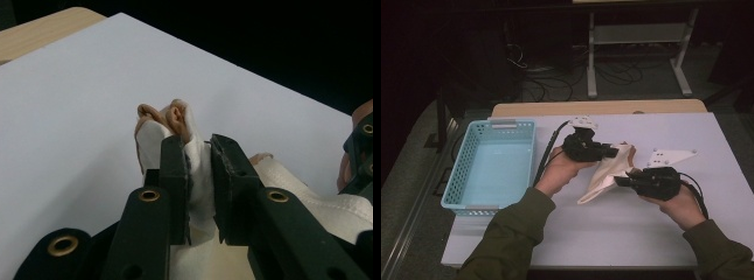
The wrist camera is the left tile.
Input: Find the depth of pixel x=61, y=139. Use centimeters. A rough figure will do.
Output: 26
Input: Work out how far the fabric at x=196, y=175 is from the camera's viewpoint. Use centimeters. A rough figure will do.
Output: 9
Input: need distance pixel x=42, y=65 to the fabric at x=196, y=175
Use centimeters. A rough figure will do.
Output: 32
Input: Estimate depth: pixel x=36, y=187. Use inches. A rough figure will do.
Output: 9
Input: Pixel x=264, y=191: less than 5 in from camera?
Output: yes
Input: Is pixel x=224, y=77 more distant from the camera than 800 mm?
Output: no
